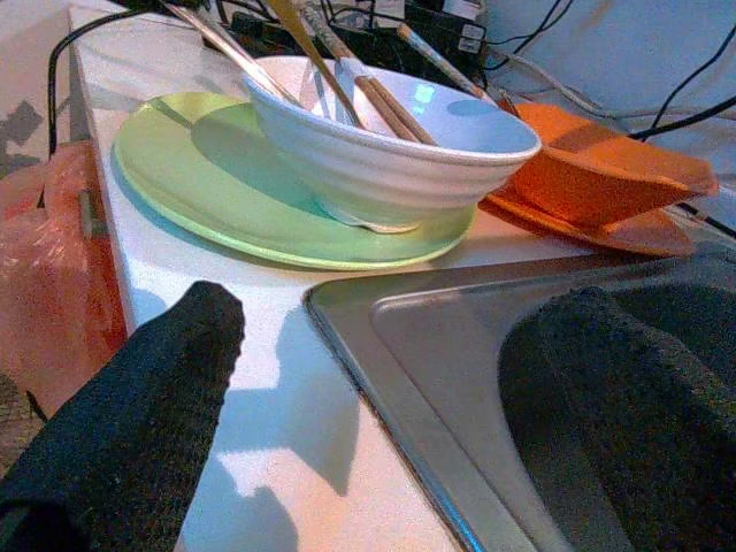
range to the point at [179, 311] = 0.082 m
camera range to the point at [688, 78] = 0.454 m
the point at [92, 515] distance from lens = 0.051 m
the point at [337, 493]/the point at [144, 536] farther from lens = the point at [337, 493]
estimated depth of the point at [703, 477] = 0.061 m
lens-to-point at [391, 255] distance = 0.227 m
